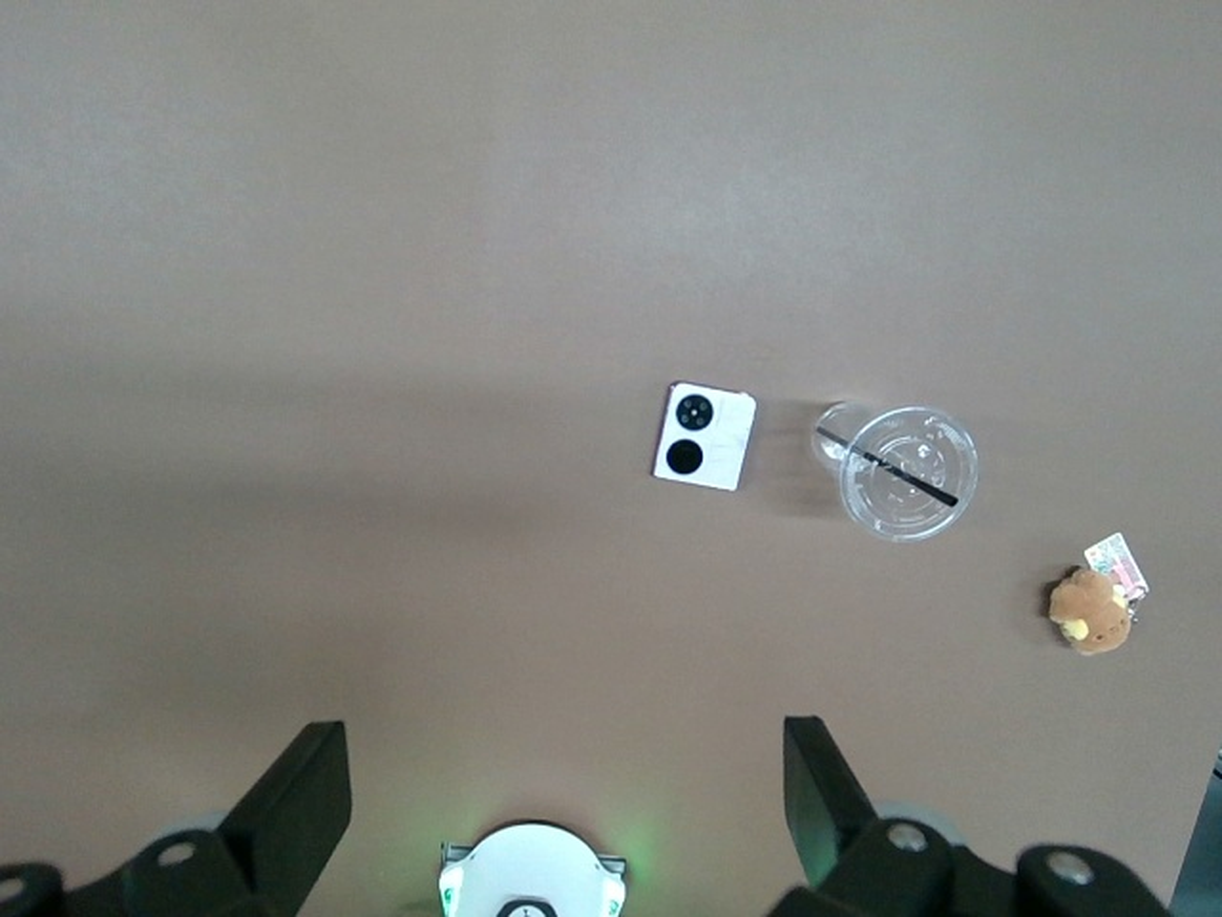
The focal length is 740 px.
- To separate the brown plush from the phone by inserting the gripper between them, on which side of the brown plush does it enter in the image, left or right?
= left
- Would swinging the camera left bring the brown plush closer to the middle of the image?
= no
